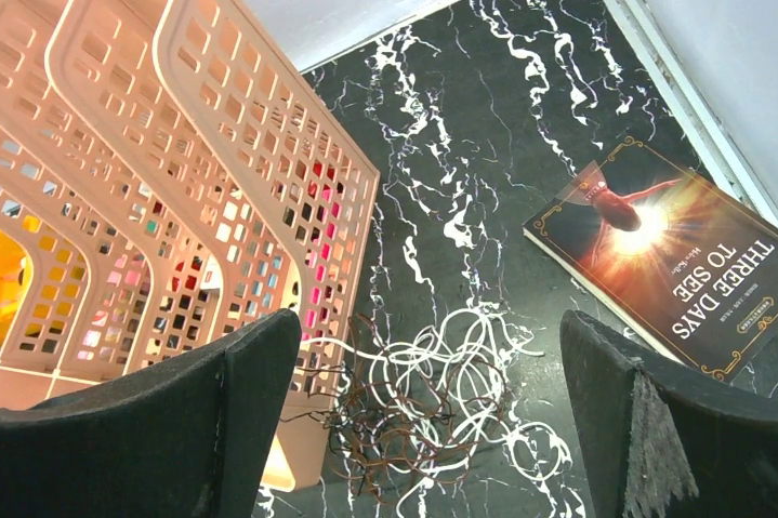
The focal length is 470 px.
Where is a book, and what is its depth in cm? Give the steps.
Position in the image: (700, 275)
Opposite edges: (585, 167), (772, 333)
Span in pixels = √((772 − 585)² + (333 − 167)²) = 250 px
Real span ≈ 20.8 cm
Distance = focal length × real span ÷ span in pixels = 470 × 20.8 ÷ 250 = 39.1 cm
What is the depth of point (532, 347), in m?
0.42
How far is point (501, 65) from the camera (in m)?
0.52
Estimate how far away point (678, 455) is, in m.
0.07
